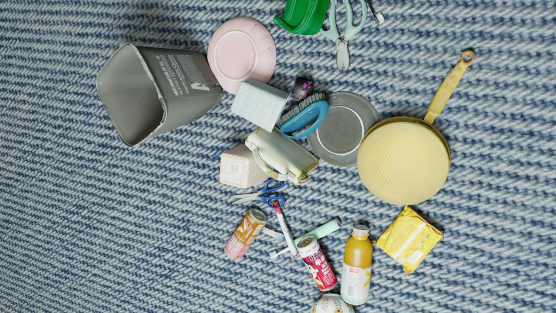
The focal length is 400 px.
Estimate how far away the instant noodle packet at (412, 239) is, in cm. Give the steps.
Opposite edges: (425, 219), (391, 257)
Real span across the view ≈ 11.5 cm
Span in pixels = √((425 − 391)² + (257 − 219)²) = 51 px
Distance from the camera = focal length × real span ÷ span in pixels = 400 × 11.5 ÷ 51 = 90.2 cm
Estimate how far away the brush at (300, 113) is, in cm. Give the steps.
Opposite edges: (283, 134), (327, 102)
Real span across the view ≈ 12.8 cm
Span in pixels = √((327 − 283)² + (134 − 102)²) = 54 px
Distance from the camera = focal length × real span ÷ span in pixels = 400 × 12.8 ÷ 54 = 94.8 cm
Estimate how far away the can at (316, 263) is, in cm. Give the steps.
Opposite edges: (303, 237), (330, 289)
Real span across the view ≈ 14.6 cm
Span in pixels = √((330 − 303)² + (289 − 237)²) = 59 px
Distance from the camera = focal length × real span ÷ span in pixels = 400 × 14.6 ÷ 59 = 99.0 cm
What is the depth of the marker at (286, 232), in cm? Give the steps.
Opposite edges: (273, 202), (293, 256)
Real span across the view ≈ 15.0 cm
Span in pixels = √((293 − 273)² + (256 − 202)²) = 58 px
Distance from the camera = focal length × real span ÷ span in pixels = 400 × 15.0 ÷ 58 = 103.4 cm
